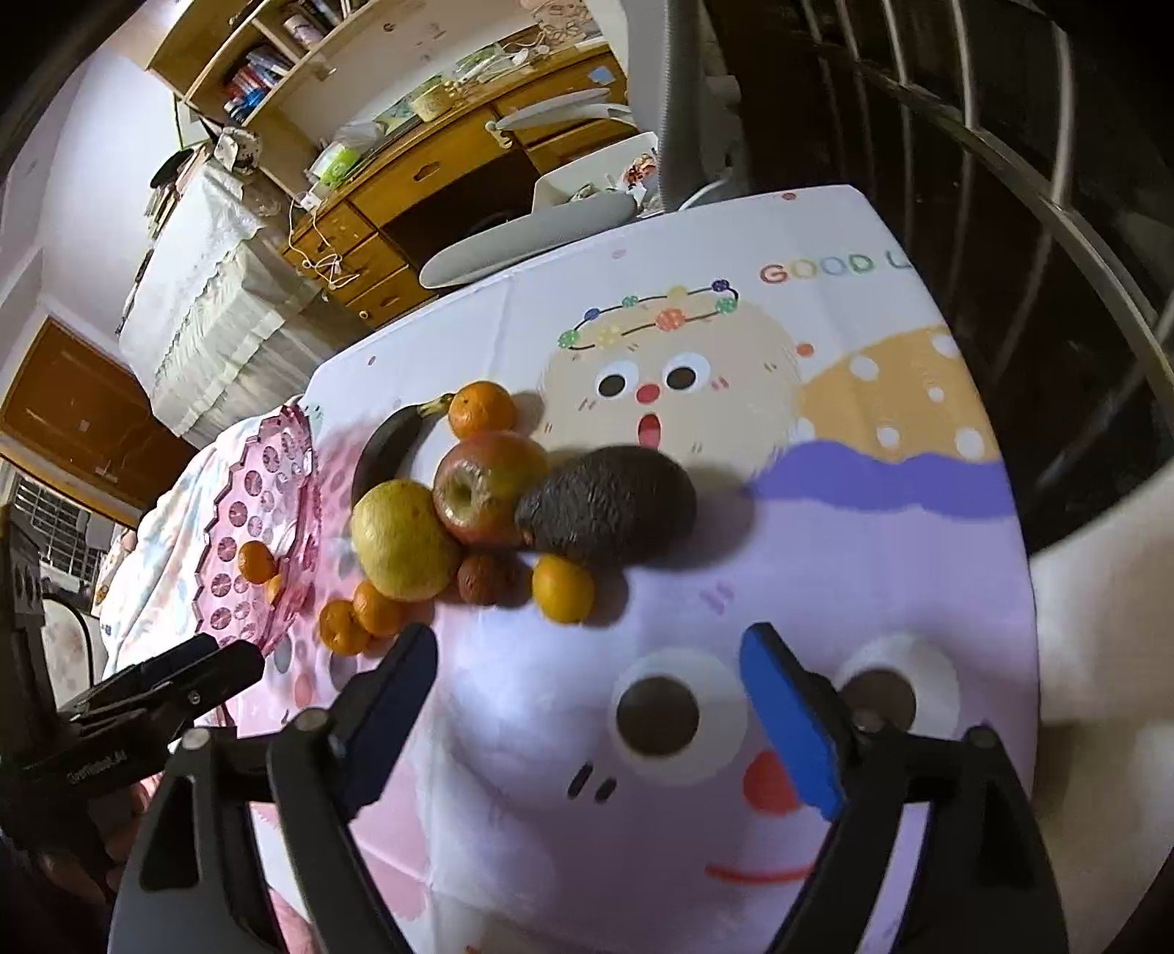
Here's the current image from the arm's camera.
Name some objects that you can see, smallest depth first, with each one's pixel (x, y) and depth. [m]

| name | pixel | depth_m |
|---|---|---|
| dark avocado | [618, 505] | 0.185 |
| small orange fruit | [563, 590] | 0.211 |
| red apple | [478, 486] | 0.221 |
| small orange fruit | [381, 616] | 0.257 |
| small orange fruit | [340, 630] | 0.264 |
| small orange fruit | [478, 407] | 0.276 |
| dark banana | [380, 460] | 0.326 |
| small orange fruit | [256, 563] | 0.360 |
| white storage bin | [603, 168] | 0.661 |
| wooden desk | [369, 221] | 0.985 |

